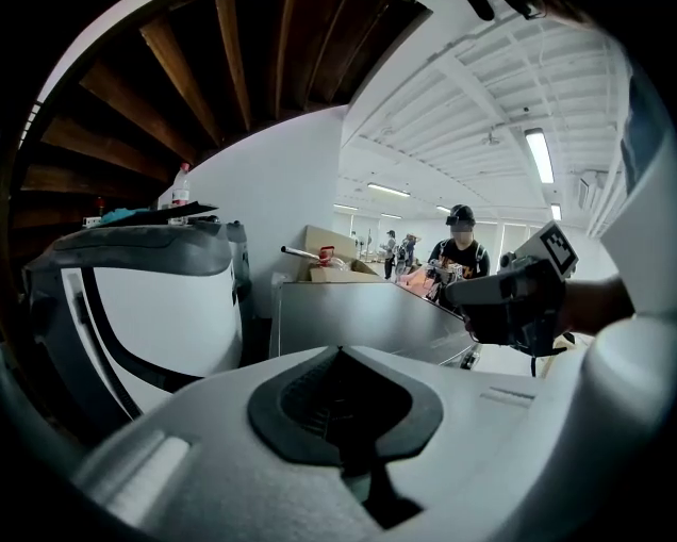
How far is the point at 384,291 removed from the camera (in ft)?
2.313

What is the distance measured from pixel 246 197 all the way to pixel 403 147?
262.6 centimetres

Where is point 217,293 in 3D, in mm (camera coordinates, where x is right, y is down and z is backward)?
(-308, 58, -351)

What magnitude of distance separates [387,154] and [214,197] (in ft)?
8.878

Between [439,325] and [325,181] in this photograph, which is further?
[325,181]

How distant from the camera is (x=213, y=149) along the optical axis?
3.313ft

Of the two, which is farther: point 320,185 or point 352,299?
point 320,185

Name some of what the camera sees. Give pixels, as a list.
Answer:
- red cap [184,167]

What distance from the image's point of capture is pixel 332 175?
157.4cm

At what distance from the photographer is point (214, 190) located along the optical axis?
115.5cm

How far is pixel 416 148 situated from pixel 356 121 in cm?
136.1

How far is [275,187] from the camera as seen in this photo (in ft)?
4.525

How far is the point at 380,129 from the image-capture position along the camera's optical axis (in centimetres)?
186.4

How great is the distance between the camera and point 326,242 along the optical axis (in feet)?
5.339

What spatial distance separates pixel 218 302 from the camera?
356mm

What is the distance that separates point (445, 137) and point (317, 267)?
263.8 cm

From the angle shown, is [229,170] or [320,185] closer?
[229,170]

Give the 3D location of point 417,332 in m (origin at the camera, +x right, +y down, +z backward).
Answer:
(0.213, 0.168, -0.393)
